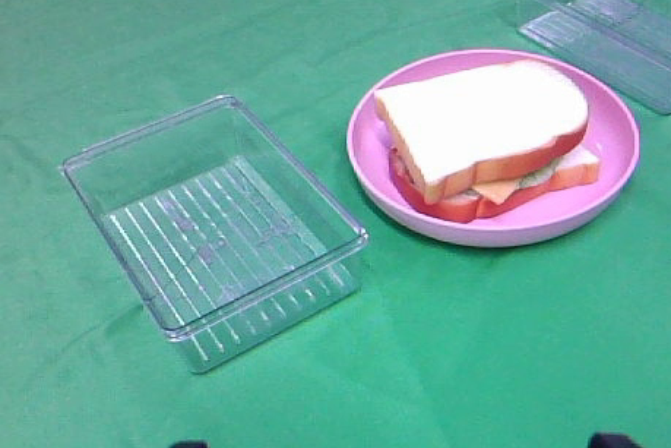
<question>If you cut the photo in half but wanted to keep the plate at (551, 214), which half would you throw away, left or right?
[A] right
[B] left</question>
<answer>[B]</answer>
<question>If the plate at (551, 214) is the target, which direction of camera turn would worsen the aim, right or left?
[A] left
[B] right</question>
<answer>[A]</answer>
